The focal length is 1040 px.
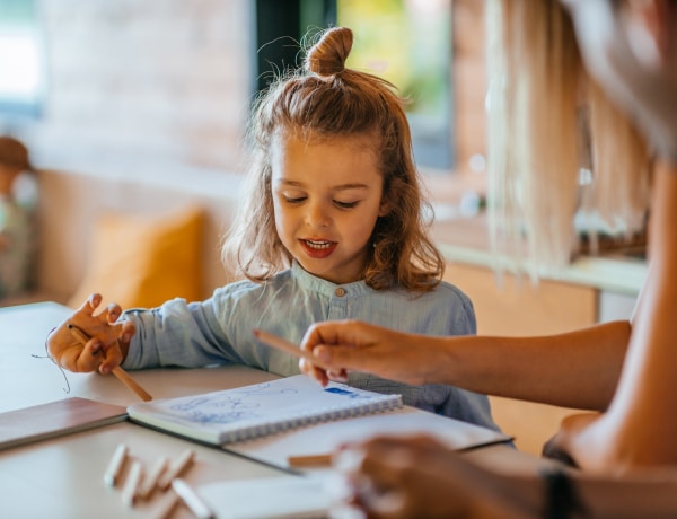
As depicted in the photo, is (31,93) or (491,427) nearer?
(491,427)

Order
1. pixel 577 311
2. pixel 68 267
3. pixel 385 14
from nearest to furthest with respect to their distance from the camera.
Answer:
pixel 577 311 → pixel 385 14 → pixel 68 267

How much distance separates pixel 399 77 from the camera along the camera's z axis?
9.86 feet

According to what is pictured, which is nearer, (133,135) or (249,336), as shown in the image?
(249,336)

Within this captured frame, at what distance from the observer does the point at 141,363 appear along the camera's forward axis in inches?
57.9

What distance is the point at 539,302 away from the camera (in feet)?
7.56

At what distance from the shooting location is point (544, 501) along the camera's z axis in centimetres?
74

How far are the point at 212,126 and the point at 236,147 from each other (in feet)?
0.55

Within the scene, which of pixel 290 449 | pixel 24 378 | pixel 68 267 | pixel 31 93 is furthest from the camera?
pixel 31 93

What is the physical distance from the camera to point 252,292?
5.17 feet

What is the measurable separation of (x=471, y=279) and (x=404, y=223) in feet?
2.80

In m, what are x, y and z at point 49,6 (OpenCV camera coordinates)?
(-1.26, -1.10, 4.53)

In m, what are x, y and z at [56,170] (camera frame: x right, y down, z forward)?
(-1.03, -0.32, 3.82)

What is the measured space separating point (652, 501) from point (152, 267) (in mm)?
2582

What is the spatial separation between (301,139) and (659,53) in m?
0.86

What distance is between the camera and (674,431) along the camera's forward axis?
86 cm

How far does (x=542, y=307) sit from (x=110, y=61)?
254cm

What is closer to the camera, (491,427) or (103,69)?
(491,427)

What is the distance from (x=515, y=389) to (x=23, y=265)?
116 inches

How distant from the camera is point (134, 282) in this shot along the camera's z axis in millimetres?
3207

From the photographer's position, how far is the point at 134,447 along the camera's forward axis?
3.73 feet

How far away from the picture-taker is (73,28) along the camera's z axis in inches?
174

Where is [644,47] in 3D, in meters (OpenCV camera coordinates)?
(0.20, -0.14, 0.70)
